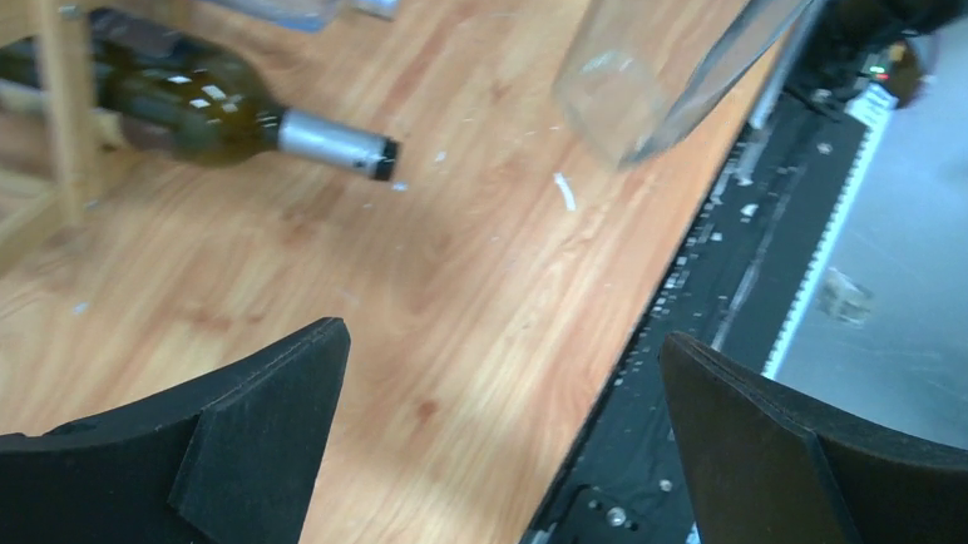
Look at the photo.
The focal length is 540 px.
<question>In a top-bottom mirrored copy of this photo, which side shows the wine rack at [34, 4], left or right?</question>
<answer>left</answer>
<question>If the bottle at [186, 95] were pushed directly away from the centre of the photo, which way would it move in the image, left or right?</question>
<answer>left</answer>
